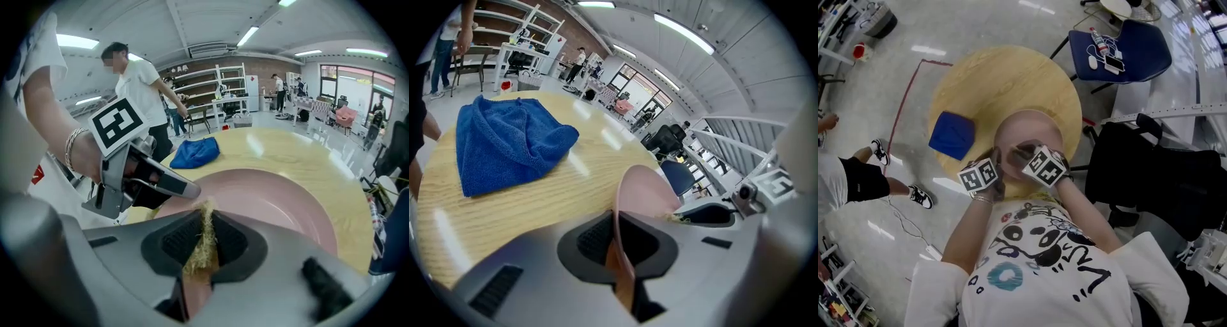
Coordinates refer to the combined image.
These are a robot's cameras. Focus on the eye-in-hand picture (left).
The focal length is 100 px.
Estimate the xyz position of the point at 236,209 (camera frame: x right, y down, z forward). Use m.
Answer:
(0.050, 0.075, 0.147)

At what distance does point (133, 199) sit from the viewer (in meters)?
0.12

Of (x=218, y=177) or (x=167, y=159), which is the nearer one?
(x=218, y=177)

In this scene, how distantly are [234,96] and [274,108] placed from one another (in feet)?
11.12

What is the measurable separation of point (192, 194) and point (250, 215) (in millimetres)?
96

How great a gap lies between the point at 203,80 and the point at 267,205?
483.9cm

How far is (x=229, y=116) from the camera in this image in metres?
3.32

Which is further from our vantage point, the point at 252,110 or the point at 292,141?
the point at 252,110

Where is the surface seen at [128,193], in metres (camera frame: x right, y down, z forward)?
(-0.111, 0.042, 0.112)

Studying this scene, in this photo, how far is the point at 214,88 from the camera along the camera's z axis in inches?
139.45

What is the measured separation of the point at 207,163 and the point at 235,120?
1.90 meters

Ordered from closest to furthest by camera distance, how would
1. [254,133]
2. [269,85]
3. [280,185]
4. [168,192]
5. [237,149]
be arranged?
1. [168,192]
2. [280,185]
3. [237,149]
4. [254,133]
5. [269,85]

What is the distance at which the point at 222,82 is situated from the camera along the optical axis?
3.30 metres

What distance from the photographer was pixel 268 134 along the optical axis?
1.052 feet

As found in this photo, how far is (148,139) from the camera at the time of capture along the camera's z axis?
0.485ft

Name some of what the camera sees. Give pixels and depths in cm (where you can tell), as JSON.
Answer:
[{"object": "sponge", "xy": [203, 246]}, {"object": "pink plate", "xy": [275, 199], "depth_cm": 14.6}]

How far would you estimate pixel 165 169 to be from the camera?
0.396 feet

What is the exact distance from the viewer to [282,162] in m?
0.20
